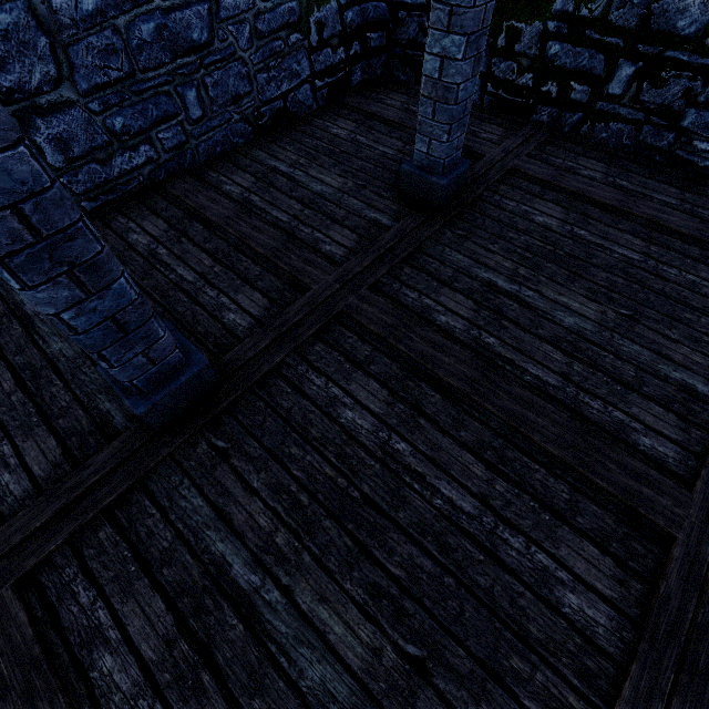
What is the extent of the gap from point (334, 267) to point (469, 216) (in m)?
1.63

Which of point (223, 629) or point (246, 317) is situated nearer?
point (223, 629)

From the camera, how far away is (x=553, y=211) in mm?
3830

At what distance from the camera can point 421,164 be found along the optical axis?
11.8 ft

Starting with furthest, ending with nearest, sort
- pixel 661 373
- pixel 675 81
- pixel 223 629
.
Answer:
1. pixel 675 81
2. pixel 661 373
3. pixel 223 629

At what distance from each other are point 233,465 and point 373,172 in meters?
3.67

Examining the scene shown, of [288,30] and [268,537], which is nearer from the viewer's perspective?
[268,537]

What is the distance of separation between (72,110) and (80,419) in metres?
2.92

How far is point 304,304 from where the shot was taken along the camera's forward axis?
3070 millimetres

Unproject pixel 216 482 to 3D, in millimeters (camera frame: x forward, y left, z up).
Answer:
(2289, 891, -826)

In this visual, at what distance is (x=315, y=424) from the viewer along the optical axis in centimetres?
250

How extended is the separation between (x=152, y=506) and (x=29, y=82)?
367 centimetres

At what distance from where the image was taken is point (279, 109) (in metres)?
4.86

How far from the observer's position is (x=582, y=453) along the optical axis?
232 centimetres

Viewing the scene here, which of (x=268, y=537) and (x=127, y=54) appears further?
(x=127, y=54)

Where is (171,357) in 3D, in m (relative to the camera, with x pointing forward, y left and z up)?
(2.21, 1.14, -0.02)

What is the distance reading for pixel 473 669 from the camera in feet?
5.78

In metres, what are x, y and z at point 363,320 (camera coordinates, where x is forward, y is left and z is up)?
(2.98, -0.08, 0.28)

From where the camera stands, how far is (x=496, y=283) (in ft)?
10.6

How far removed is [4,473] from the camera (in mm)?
2326

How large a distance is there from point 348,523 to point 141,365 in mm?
1546

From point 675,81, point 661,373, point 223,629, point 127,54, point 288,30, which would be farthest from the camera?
point 288,30

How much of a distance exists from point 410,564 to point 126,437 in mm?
2015
